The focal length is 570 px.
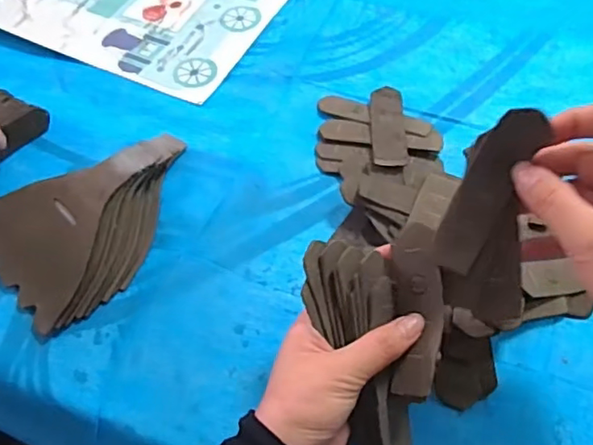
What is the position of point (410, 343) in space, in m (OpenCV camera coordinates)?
(0.063, 0.068, 0.315)

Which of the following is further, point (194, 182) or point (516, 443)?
point (194, 182)

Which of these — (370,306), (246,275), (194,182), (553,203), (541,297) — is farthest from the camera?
(194,182)

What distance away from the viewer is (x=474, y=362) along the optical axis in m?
0.351

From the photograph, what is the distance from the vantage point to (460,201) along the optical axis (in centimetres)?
31.5

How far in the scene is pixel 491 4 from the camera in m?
0.573

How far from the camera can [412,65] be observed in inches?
21.12

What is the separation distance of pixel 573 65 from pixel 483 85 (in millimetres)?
75

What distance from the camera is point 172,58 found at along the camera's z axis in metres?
0.553

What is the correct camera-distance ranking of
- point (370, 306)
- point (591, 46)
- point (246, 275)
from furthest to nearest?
1. point (591, 46)
2. point (246, 275)
3. point (370, 306)

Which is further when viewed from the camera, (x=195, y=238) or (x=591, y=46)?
(x=591, y=46)

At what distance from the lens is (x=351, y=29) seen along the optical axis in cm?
56.6

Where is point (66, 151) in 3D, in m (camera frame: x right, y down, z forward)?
(-0.196, -0.058, 0.492)

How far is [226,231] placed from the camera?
16.95 inches

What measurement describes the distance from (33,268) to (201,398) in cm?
15.7

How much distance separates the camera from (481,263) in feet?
1.027

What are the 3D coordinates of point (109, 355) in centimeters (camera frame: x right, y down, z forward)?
(-12.7, 9.1, 37.7)

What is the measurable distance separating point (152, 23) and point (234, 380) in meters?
0.384

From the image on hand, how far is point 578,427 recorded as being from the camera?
0.334 meters

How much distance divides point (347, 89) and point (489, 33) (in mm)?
146

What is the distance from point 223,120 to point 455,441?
0.316 m

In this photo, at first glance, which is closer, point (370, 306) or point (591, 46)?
point (370, 306)

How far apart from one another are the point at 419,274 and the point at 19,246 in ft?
0.936
